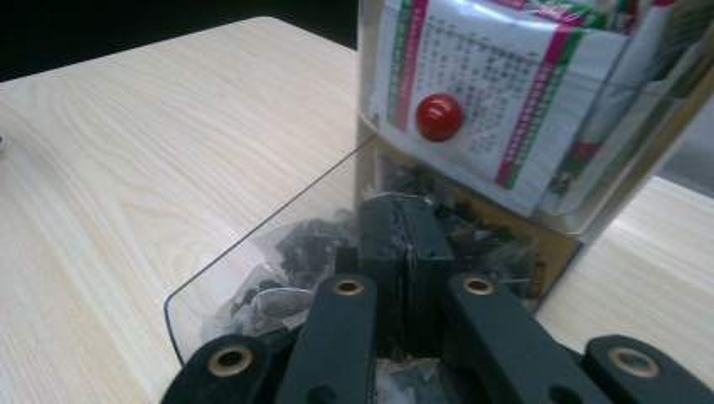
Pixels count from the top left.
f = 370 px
Vertical direction of the red knob from the tea bags at [293, 248] in the frame: up
versus the red knob, the tea bags at [293, 248] in camera depth: farther
direction to move the red knob to reach the tea bags at [293, 248], left or right: left
